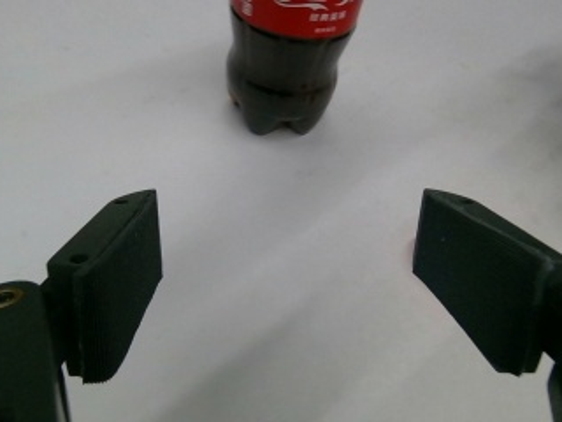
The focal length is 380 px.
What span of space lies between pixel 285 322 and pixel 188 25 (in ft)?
0.734

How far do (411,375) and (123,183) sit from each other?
160 mm

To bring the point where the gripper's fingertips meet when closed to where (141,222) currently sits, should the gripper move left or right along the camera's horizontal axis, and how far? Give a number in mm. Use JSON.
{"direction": "left", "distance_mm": 37}

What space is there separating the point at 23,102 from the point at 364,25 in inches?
9.80

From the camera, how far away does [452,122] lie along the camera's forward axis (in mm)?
255

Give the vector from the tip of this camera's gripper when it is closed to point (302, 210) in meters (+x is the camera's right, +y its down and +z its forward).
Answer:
(0.007, -0.008, 0.084)

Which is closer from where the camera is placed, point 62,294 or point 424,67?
point 62,294

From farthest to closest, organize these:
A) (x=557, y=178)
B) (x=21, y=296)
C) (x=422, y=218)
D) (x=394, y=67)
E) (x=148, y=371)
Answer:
(x=394, y=67)
(x=557, y=178)
(x=148, y=371)
(x=422, y=218)
(x=21, y=296)

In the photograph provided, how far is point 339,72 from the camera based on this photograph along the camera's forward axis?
266 millimetres

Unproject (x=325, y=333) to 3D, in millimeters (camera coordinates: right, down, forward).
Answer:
(19, 52, 165)

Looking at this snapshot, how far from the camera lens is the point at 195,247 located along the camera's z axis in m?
0.177

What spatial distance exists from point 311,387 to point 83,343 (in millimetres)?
106

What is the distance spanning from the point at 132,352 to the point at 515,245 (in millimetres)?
136

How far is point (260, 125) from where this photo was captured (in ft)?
0.702

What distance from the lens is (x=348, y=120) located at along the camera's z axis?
0.241 m

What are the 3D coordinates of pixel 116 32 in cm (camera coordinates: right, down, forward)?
(-11.4, -12.4, 25.8)

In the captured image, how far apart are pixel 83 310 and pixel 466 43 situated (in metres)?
0.343

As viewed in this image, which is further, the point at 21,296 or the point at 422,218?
the point at 422,218

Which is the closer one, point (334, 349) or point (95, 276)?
point (95, 276)

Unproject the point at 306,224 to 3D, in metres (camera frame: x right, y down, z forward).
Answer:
(0.013, 0.007, 0.193)

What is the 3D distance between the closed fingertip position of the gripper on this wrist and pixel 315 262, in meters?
0.072

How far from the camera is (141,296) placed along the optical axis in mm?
88

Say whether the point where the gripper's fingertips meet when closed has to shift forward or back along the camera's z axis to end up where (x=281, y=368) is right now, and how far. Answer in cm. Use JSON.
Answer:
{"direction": "forward", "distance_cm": 4.0}

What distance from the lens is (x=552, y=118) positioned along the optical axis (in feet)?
0.893

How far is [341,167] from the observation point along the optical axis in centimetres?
21.8

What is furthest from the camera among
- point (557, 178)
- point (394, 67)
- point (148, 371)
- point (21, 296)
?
point (394, 67)

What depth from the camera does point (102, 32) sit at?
25.5 centimetres
